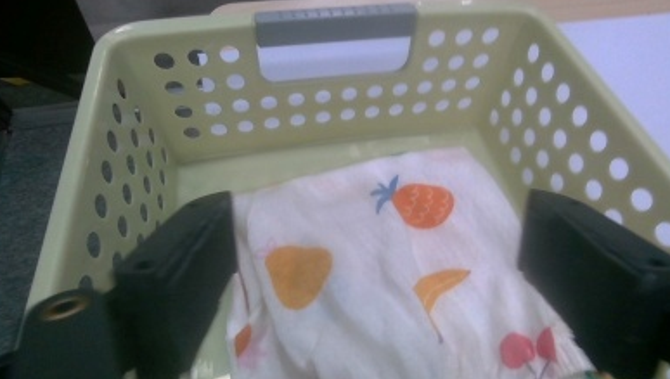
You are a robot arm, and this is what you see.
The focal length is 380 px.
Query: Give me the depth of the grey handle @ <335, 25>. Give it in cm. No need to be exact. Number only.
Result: 18
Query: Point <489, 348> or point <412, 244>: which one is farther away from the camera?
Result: point <412, 244>
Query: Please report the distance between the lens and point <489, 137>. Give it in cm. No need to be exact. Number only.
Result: 23
